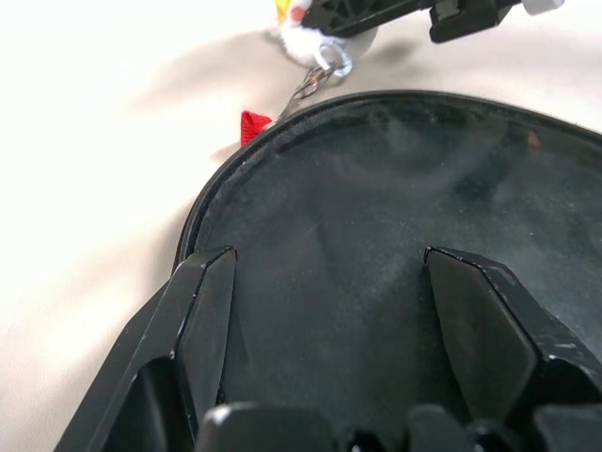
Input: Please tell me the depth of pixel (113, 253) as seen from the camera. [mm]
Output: approximately 129 mm
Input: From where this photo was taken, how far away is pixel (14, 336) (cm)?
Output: approximately 10.9 cm
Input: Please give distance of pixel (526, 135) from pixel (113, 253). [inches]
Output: approximately 6.4 in
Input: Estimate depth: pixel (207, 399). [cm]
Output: approximately 7.0 cm
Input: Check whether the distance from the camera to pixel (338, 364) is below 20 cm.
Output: yes
